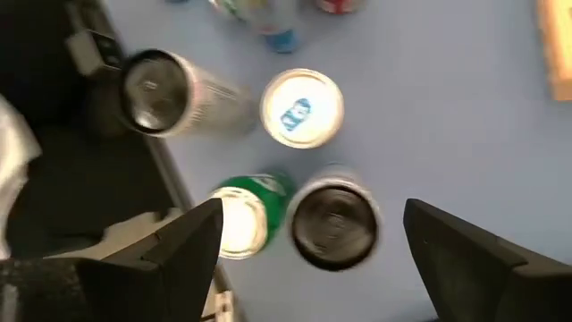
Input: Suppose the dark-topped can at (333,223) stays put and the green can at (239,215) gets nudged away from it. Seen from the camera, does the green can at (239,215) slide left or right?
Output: left
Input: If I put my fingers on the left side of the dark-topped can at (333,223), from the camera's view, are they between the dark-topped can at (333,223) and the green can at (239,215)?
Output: yes
